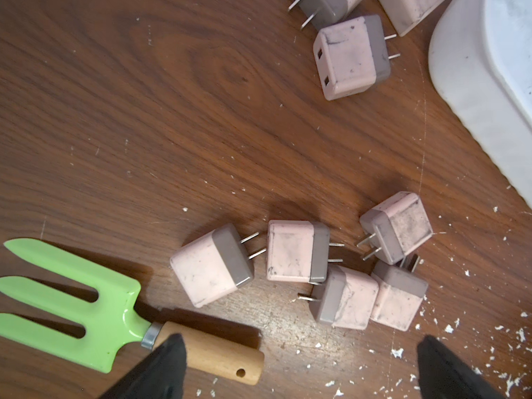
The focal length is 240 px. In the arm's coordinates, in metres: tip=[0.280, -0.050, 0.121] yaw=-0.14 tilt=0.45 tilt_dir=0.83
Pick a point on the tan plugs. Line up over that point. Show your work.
Tan plugs: at (300, 265)
Going straight down, the gripper lands at: (270, 262)
Gap right in the image ~ 0.022 m
Gap up in the image ~ -0.004 m
Image right, in the arm's axes = (cos(yaw), sin(yaw)) = (cos(-0.14), sin(-0.14)) = (0.990, -0.140)
Image up, in the arm's axes = (-sin(yaw), cos(yaw)) = (0.140, 0.990)
Move = gap right * image right + gap up * image up = 0.022 * (0.990, -0.140) + (-0.004) * (0.140, 0.990) = (0.021, -0.007) m
Target = tip + move = (0.280, -0.050) + (0.021, -0.007) = (0.301, -0.057) m
Length of the move = sqrt(0.021**2 + (-0.007)**2) = 0.022 m
Lined up already (within 0.02 m)? 0.022 >= 0.02, so no
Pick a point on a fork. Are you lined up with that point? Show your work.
Fork: at (69, 305)
Going straight down, the gripper lands at: (270, 262)
Gap right in the image ~ -0.135 m
Gap up in the image ~ -0.023 m
Image right, in the arm's axes = (cos(yaw), sin(yaw)) = (cos(-0.14), sin(-0.14)) = (0.990, -0.140)
Image up, in the arm's axes = (-sin(yaw), cos(yaw)) = (0.140, 0.990)
Move = gap right * image right + gap up * image up = -0.135 * (0.990, -0.140) + (-0.023) * (0.140, 0.990) = (-0.137, -0.004) m
Target = tip + move = (0.280, -0.050) + (-0.137, -0.004) = (0.143, -0.054) m
Length of the move = sqrt((-0.137)**2 + (-0.004)**2) = 0.137 m
Lined up (within 0.02 m)? 0.137 >= 0.02, so no
